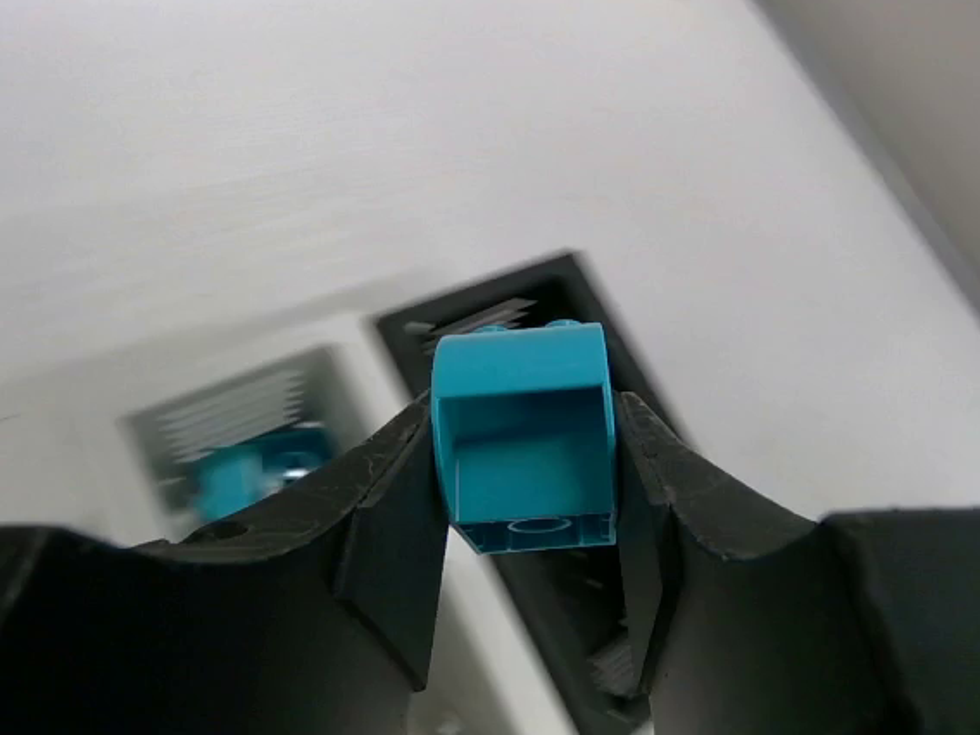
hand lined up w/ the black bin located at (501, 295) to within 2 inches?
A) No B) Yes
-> A
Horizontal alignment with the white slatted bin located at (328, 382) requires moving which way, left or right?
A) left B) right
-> A
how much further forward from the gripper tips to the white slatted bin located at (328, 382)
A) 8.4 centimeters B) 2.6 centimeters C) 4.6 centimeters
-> A
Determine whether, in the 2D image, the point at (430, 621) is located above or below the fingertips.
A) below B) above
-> A
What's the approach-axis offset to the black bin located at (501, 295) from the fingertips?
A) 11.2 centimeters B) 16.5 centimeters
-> A
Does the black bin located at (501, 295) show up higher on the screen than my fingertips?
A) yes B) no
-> A
